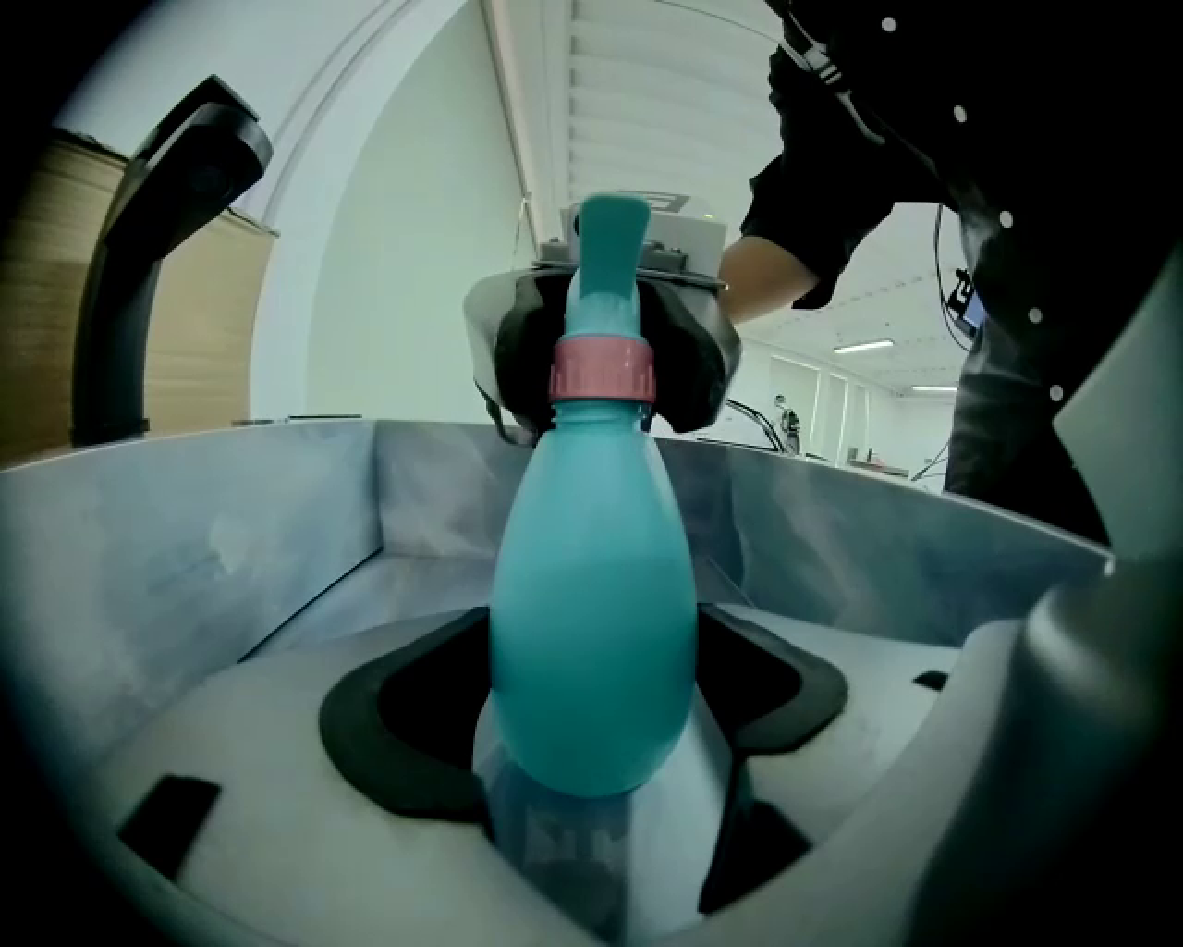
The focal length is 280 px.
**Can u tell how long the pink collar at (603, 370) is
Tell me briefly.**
Measured end to end, the pink collar at (603, 370) is approximately 1.0 inches.

